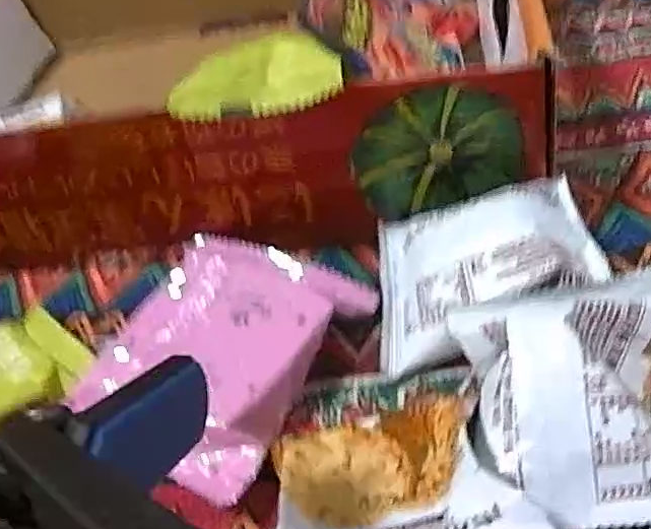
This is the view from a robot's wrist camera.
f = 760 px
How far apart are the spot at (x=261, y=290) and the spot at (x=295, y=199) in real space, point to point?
~4.1 cm
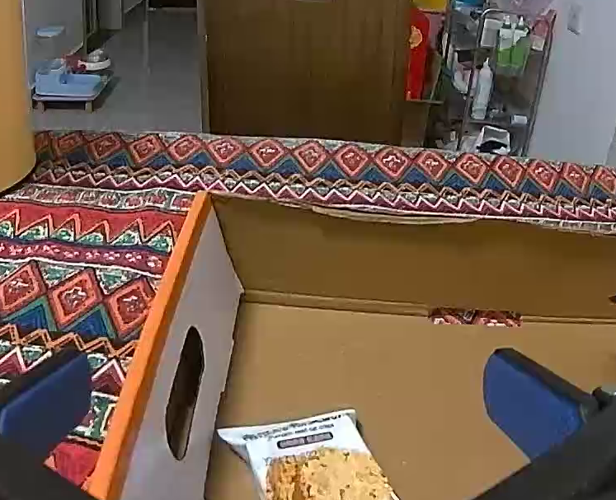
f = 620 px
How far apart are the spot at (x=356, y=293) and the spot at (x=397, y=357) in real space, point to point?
~4.6 cm
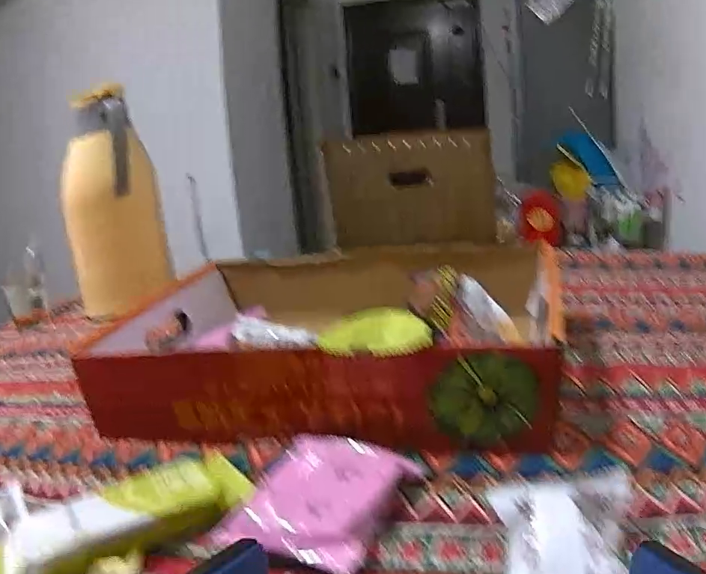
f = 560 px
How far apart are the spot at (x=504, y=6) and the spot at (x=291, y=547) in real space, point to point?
~490.3 cm
